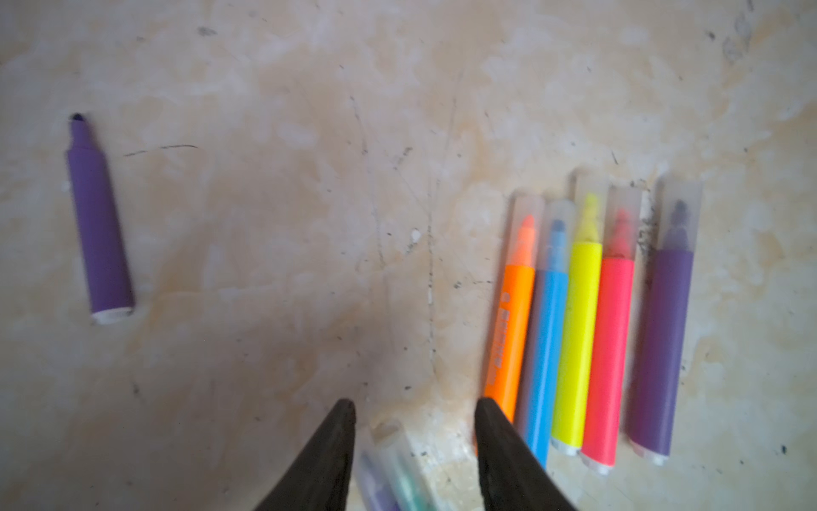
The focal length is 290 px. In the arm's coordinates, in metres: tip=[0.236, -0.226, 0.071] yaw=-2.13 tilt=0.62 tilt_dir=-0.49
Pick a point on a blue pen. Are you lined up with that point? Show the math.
Blue pen: pixel (543, 346)
Spot straight below the gripper: (419, 369)
Gap right in the image ≈ 0.063 m
Gap up in the image ≈ 0.013 m
Image right, in the arm's axes = (cos(yaw), sin(yaw)) = (cos(-2.13), sin(-2.13)) = (-0.531, -0.848)
Image up, in the arm's axes = (-sin(yaw), cos(yaw)) = (0.848, -0.531)
Move = gap right × image right + gap up × image up = 0.063 × (-0.531, -0.848) + 0.013 × (0.848, -0.531) = (-0.022, -0.060) m
New position = tip + move = (0.236, -0.226) + (-0.022, -0.060) = (0.214, -0.286) m
Length of the move = √((-0.022)² + (-0.060)²) = 0.064 m
Lined up (within 0.02 m)? 0.064 ≥ 0.02, so no
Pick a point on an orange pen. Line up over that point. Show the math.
Orange pen: pixel (529, 205)
Spot straight below the gripper: (419, 369)
Gap right in the image ≈ 0.060 m
Gap up in the image ≈ 0.083 m
Image right, in the arm's axes = (cos(yaw), sin(yaw)) = (cos(-2.13), sin(-2.13)) = (-0.531, -0.848)
Image up, in the arm's axes = (-sin(yaw), cos(yaw)) = (0.848, -0.531)
Move = gap right × image right + gap up × image up = 0.060 × (-0.531, -0.848) + 0.083 × (0.848, -0.531) = (0.039, -0.095) m
New position = tip + move = (0.236, -0.226) + (0.039, -0.095) = (0.275, -0.321) m
Length of the move = √(0.039² + (-0.095)²) = 0.103 m
Lined up before the move (within 0.02 m)? 0.103 ≥ 0.02, so no
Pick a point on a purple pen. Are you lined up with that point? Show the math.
Purple pen: pixel (106, 275)
Spot straight below the gripper: (419, 369)
Gap right in the image ≈ -0.173 m
Gap up in the image ≈ 0.049 m
Image right, in the arm's axes = (cos(yaw), sin(yaw)) = (cos(-2.13), sin(-2.13)) = (-0.531, -0.848)
Image up, in the arm's axes = (-sin(yaw), cos(yaw)) = (0.848, -0.531)
Move = gap right × image right + gap up × image up = -0.173 × (-0.531, -0.848) + 0.049 × (0.848, -0.531) = (0.133, 0.121) m
New position = tip + move = (0.236, -0.226) + (0.133, 0.121) = (0.369, -0.105) m
Length of the move = √(0.133² + 0.121²) = 0.180 m
Lined up (within 0.02 m)? 0.180 ≥ 0.02, so no
